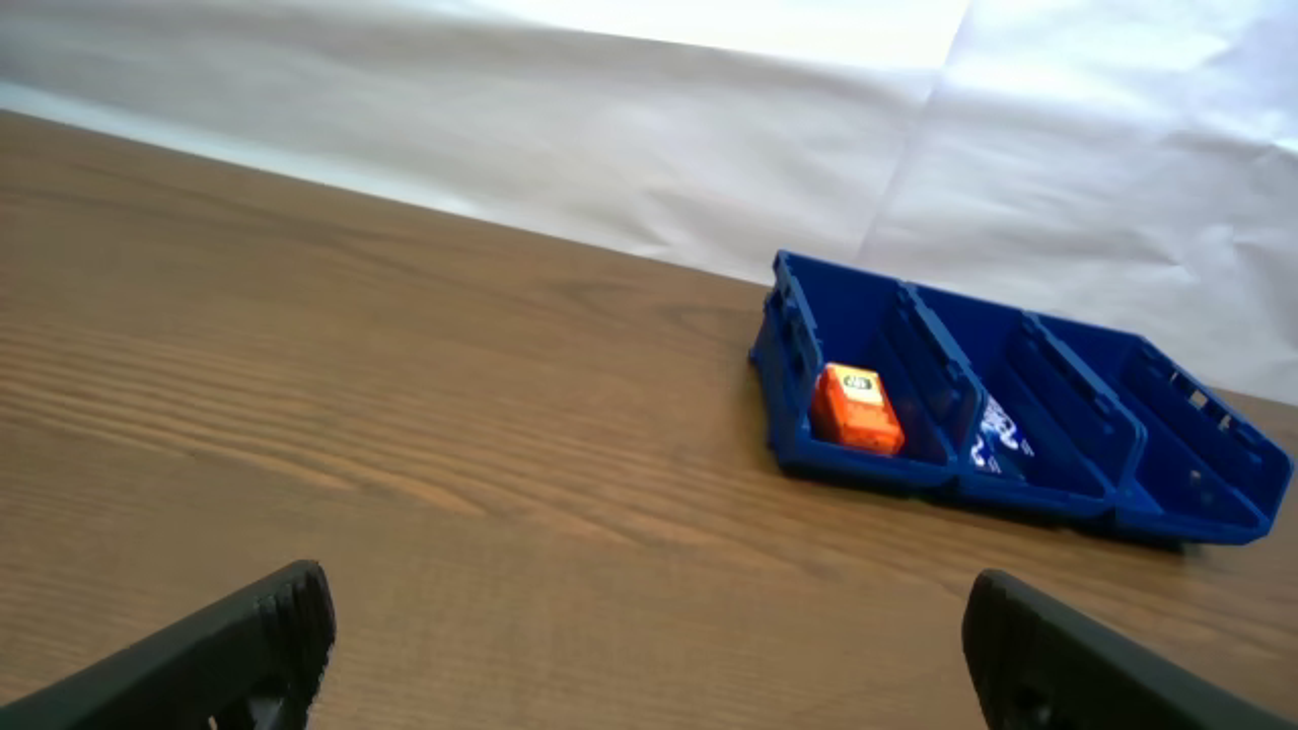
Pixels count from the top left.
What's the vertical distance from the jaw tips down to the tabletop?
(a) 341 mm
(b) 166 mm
(b)
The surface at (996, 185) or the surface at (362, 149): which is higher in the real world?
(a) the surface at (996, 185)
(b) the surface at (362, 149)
(a)
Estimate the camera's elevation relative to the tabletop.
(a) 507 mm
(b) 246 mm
(b)
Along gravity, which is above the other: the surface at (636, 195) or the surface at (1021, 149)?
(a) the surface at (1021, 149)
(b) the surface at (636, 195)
(a)
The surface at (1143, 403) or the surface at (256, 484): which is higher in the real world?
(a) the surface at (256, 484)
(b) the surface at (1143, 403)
(b)
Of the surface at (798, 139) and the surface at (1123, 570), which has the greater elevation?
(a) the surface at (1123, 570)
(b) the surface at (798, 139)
(b)
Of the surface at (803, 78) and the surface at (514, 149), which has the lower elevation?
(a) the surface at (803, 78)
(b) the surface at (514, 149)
(b)
